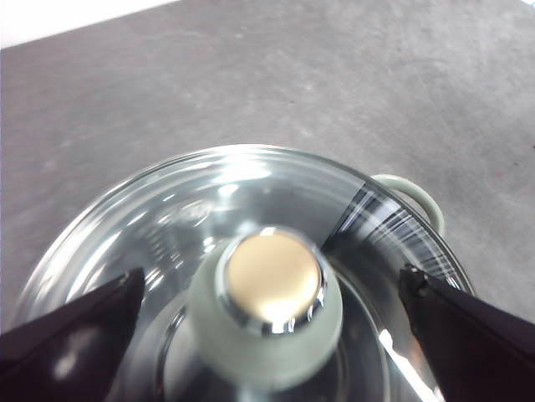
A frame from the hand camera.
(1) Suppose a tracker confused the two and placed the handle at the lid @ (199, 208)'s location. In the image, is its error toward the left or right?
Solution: left
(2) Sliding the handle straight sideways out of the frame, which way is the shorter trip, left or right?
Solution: right
